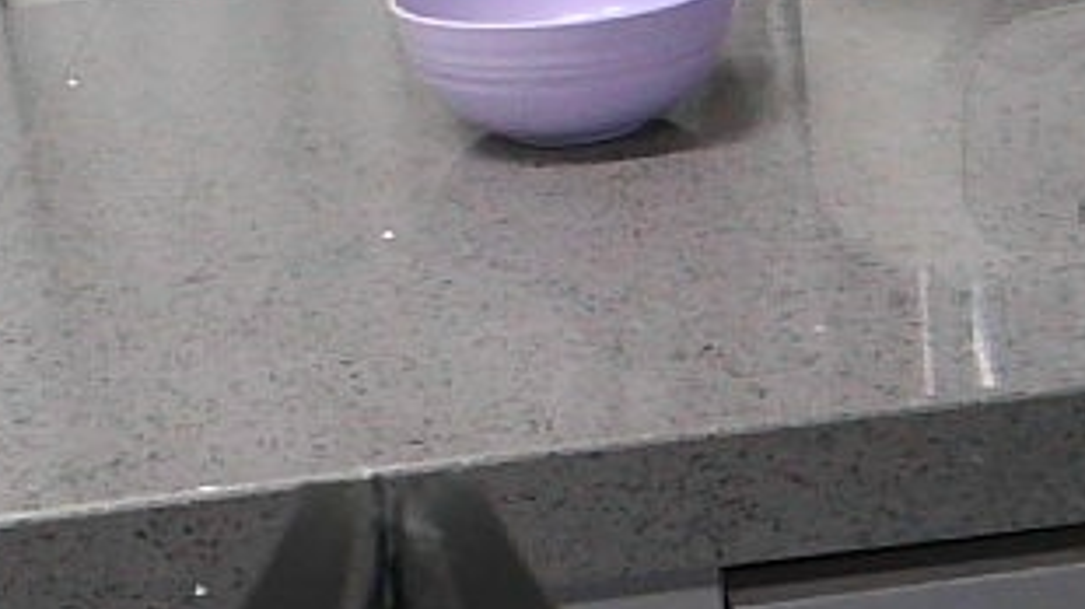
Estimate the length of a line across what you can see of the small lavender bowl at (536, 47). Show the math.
Physical size ≈ 11.6 cm
Opposite edges: (416, 65), (731, 20)
Size in the image = √((731 - 416)² + (65 - 20)²) = 318 px
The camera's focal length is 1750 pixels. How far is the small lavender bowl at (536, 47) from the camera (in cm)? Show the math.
Distance = focal length · physical size / size in the image = 1750 · 11.6 / 318 = 63.8 cm
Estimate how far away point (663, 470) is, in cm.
44.1
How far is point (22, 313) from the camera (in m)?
0.57
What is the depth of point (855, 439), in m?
0.44
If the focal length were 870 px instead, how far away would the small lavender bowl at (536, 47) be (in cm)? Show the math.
Distance = focal length · physical size / size in the image = 870 · 11.6 / 318 = 31.7 cm
